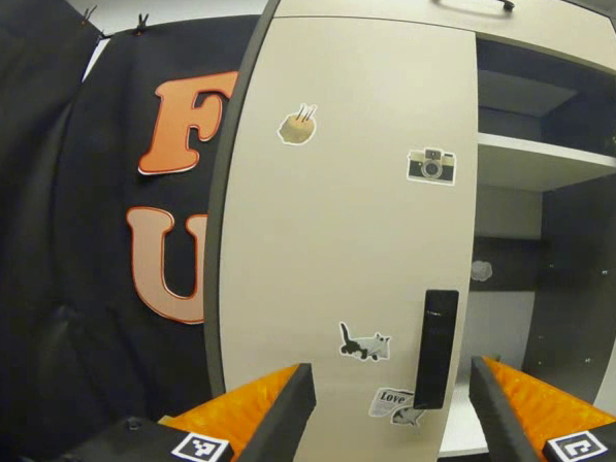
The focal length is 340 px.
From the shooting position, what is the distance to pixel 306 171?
31.3 cm

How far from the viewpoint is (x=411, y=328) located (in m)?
0.292

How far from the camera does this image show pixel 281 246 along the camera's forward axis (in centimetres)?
31.5

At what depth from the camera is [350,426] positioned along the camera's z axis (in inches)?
11.88

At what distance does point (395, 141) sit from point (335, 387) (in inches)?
11.32

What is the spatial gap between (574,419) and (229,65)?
944 millimetres

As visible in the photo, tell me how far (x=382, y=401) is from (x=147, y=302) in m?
0.691

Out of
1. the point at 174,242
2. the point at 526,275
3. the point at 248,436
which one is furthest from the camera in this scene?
the point at 174,242

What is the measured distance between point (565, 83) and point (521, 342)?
564 millimetres

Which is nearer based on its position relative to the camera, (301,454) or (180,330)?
(301,454)

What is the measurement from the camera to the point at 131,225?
764 mm

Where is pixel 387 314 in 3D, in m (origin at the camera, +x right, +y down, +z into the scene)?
(0.072, 0.090, 0.296)

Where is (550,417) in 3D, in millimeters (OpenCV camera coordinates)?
(73, 73, 70)

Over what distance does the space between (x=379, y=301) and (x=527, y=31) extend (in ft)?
1.426

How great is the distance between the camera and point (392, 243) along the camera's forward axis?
297 mm

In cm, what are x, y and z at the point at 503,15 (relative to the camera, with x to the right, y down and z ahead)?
(23.9, -33.2, 29.3)

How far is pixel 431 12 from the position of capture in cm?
30.7

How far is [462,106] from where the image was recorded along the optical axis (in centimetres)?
29.1

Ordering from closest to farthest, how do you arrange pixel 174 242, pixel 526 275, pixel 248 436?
pixel 248 436, pixel 526 275, pixel 174 242

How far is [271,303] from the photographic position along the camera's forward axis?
1.034 ft

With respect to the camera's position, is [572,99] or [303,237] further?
[572,99]

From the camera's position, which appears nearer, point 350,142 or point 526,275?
point 350,142

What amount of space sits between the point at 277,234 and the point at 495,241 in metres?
0.429
